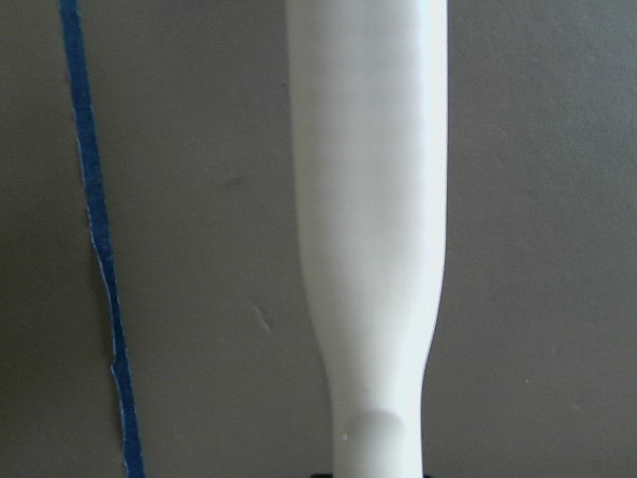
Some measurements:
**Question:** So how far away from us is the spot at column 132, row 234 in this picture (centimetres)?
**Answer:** ~25.0cm

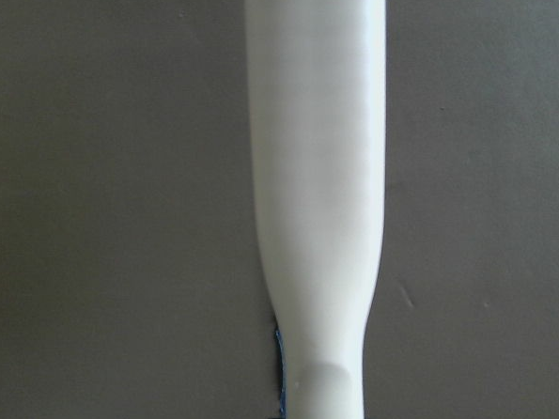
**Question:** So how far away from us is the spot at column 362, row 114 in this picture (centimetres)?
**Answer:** ~10.0cm

